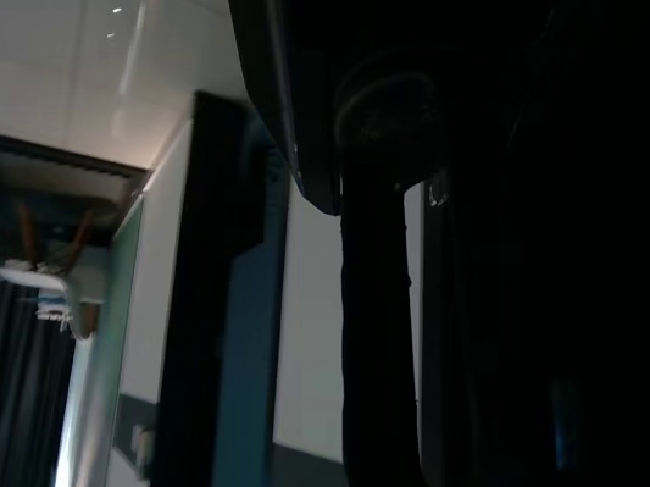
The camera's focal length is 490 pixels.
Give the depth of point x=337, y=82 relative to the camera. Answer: Maybe 6.1 cm.
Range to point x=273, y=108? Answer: Its depth is about 6.5 cm.
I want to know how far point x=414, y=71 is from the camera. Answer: 6.0 cm.
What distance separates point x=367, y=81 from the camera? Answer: Point x=367, y=81 sits about 6.1 cm away.
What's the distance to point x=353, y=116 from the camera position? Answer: Approximately 6.5 cm.
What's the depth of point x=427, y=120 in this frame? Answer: 6.3 cm.
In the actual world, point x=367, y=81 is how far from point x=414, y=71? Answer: I'd say 0.6 cm.
